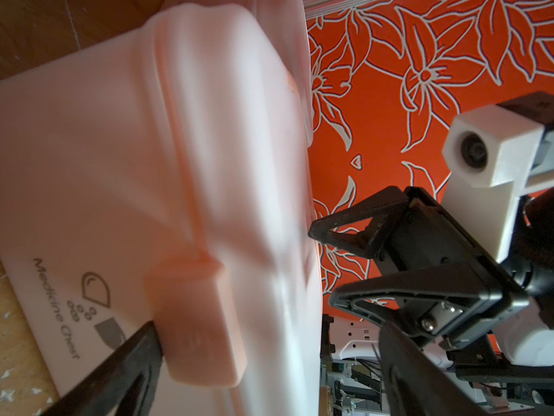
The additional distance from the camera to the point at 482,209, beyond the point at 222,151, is 6.6 cm.
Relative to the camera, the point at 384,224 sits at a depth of 19.2 cm.
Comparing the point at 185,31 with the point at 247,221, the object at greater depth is the point at 247,221.
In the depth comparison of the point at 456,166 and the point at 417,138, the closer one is the point at 456,166.
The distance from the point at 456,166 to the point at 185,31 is 14.9 cm.
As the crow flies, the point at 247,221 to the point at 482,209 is 14.4 cm.
